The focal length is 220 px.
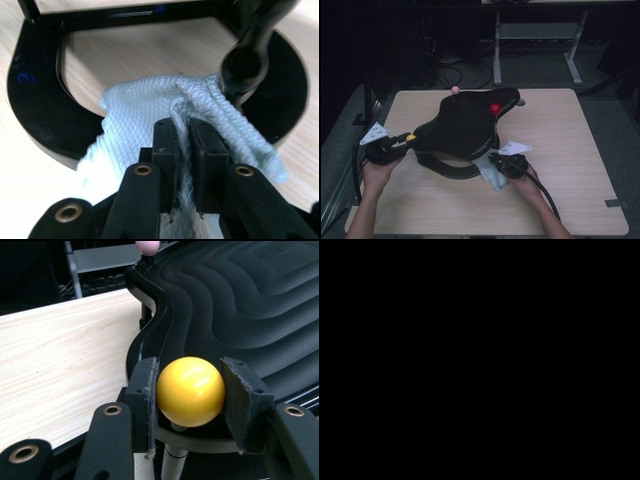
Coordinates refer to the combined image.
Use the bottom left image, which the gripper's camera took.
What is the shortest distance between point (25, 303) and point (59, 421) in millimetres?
1482

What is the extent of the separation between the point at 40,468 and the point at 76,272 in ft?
5.64

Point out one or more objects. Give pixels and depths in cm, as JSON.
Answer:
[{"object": "yellow ball knob", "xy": [189, 392], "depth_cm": 8.5}]

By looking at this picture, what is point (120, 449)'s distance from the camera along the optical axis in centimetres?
5.3

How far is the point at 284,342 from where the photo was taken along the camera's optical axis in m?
0.12

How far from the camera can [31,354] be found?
30.8cm

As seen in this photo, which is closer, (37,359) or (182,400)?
(182,400)

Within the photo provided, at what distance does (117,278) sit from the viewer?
2.08 m

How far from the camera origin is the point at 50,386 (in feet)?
0.87

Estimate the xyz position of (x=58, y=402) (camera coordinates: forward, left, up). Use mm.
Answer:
(250, 114, -48)

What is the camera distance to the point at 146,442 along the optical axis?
7.5 cm

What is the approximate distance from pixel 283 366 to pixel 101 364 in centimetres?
23.7

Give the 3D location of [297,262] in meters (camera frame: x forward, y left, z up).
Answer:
(0.183, -0.121, 0.086)

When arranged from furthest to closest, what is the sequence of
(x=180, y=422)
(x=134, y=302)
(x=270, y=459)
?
(x=134, y=302)
(x=180, y=422)
(x=270, y=459)

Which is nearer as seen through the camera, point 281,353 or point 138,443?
point 138,443

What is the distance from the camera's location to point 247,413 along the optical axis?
0.07 metres

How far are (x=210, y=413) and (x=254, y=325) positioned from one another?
88 millimetres

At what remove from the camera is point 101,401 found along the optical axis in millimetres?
253
